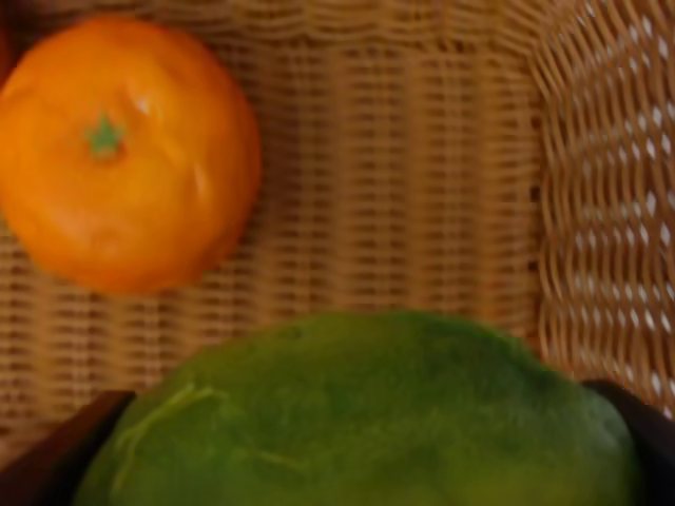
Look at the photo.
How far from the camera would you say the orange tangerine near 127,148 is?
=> 16 centimeters
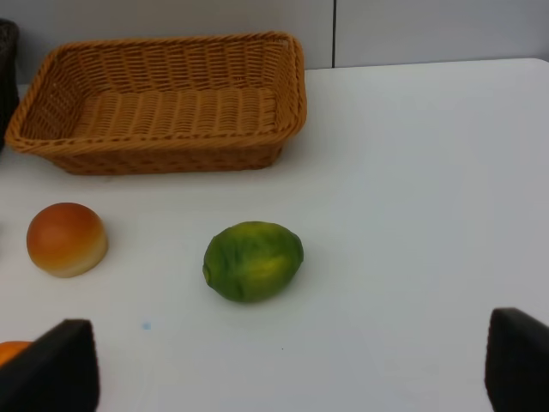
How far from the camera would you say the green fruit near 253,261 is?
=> 40 centimeters
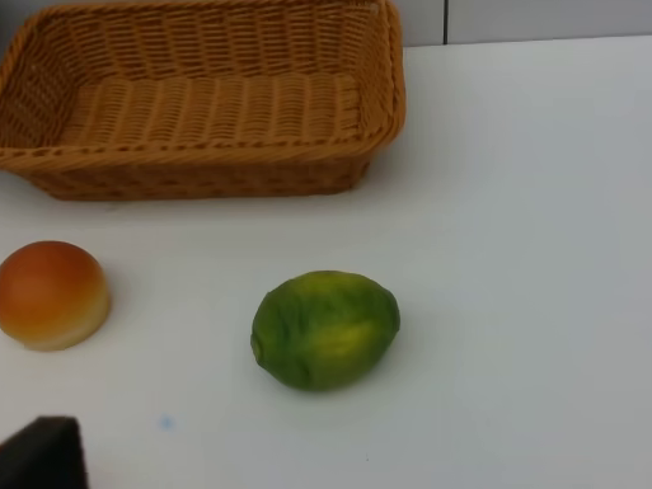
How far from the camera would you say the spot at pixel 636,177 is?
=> 54 centimeters
